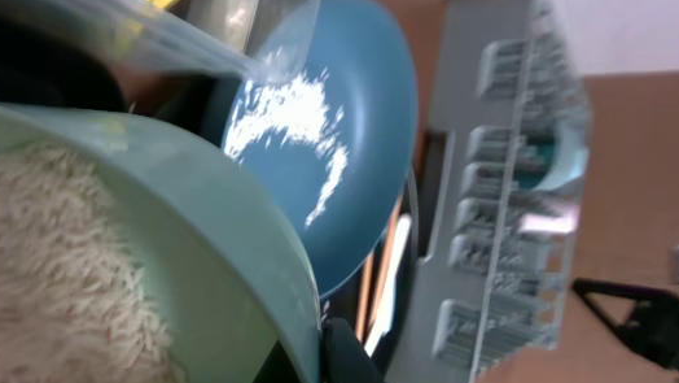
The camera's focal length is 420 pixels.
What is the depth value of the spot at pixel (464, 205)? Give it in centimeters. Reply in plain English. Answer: From the lens, the spot at pixel (464, 205) is about 46.6 centimeters away.
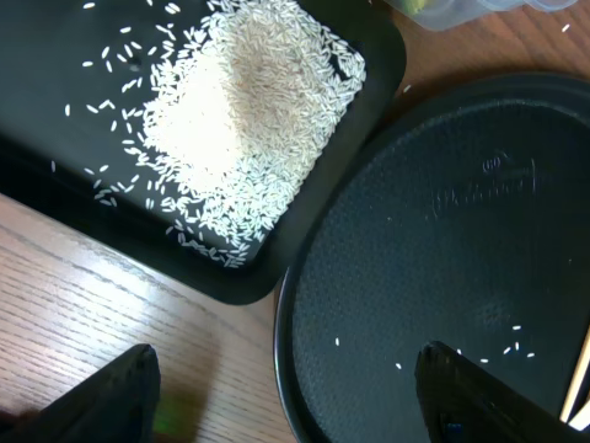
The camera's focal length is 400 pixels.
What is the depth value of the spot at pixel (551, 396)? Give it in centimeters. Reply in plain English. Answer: From the lens, the spot at pixel (551, 396) is about 35.2 centimeters away.
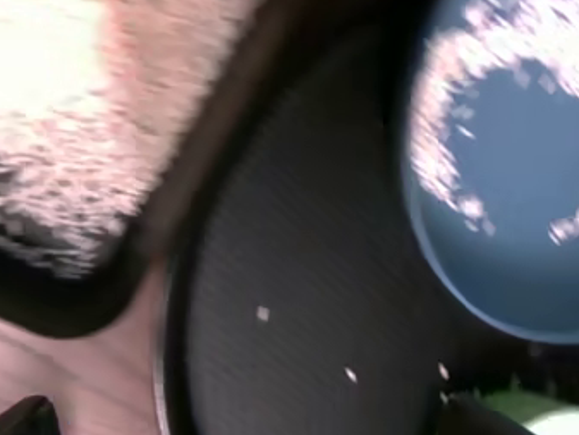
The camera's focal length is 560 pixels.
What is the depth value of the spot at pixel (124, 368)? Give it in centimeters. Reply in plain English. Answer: From the lens, the spot at pixel (124, 368) is about 24.3 centimeters away.
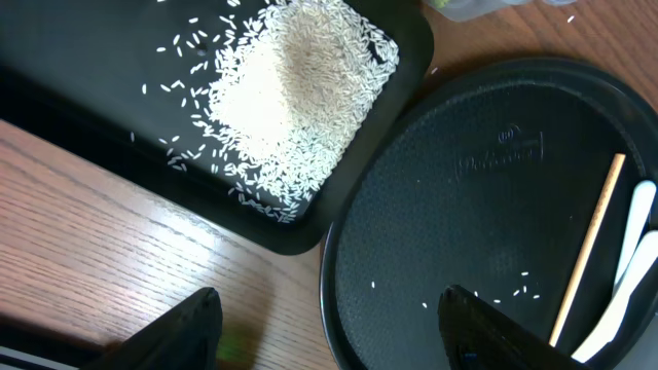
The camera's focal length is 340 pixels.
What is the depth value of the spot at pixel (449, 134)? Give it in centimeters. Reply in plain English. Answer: From the lens, the spot at pixel (449, 134) is about 27.6 centimeters away.
